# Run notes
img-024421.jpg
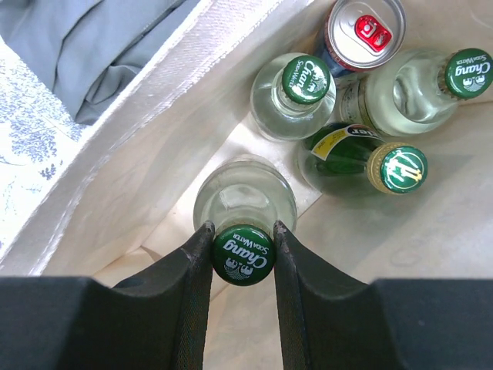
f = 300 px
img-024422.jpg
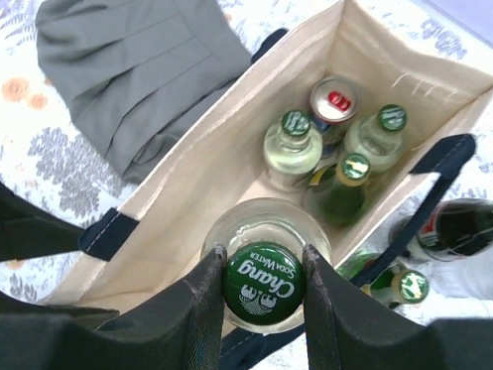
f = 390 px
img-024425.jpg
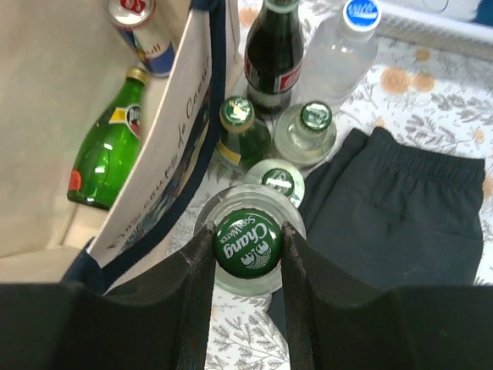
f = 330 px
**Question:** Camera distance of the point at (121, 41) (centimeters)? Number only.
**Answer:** 41.1

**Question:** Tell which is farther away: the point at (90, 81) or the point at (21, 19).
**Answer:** point at (90, 81)

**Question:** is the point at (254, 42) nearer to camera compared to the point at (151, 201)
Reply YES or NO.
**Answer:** NO.

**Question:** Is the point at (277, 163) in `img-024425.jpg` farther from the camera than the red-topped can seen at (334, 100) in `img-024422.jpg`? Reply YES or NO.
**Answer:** NO.

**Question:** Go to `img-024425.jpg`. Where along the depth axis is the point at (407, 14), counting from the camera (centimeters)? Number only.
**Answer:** 35.8

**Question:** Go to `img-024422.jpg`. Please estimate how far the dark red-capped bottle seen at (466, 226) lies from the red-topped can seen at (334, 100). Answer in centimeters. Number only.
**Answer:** 17.7

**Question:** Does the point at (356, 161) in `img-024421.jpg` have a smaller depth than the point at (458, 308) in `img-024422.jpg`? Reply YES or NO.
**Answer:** YES.

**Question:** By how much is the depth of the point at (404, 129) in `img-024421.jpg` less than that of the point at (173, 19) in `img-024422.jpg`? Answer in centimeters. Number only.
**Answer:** 32.1

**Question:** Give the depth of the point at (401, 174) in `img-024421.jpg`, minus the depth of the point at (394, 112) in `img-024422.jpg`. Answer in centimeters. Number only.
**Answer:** -20.3

